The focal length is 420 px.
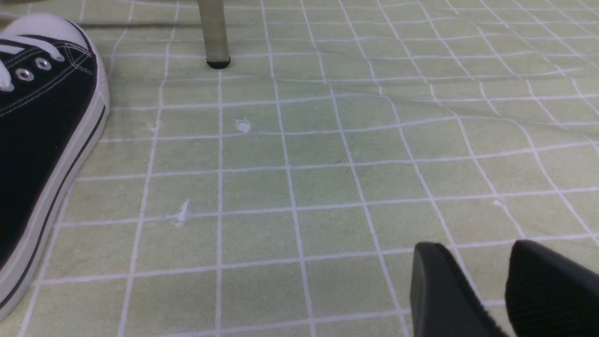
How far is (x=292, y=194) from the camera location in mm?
289

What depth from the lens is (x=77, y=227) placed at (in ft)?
0.84

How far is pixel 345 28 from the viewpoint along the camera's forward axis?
46.6 centimetres

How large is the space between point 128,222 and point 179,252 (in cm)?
4.1

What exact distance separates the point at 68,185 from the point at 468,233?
0.26 meters

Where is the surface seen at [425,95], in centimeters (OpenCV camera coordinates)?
(10.7, -7.4, 38.9)

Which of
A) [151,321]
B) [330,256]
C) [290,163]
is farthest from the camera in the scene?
[290,163]

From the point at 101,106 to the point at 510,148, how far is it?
1.037 feet

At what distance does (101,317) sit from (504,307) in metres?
0.22

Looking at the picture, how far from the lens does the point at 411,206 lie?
28.9 cm

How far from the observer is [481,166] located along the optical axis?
322 millimetres

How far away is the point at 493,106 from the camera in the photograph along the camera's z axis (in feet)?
1.26

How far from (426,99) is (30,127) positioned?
305mm

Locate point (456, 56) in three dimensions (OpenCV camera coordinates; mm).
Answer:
(153, -124, 443)

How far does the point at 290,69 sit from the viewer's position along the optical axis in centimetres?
39.9

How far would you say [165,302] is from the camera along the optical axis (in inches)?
8.94

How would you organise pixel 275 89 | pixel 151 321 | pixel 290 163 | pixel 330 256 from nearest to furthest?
pixel 151 321 → pixel 330 256 → pixel 290 163 → pixel 275 89

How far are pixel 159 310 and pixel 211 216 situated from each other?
0.07 meters

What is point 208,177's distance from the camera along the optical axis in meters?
0.29

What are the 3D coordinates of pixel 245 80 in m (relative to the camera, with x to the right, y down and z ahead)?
(-0.057, -0.086, 0.380)

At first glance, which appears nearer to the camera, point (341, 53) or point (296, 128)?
point (296, 128)

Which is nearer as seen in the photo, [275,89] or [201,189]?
[201,189]

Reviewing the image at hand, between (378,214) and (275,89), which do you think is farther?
(275,89)
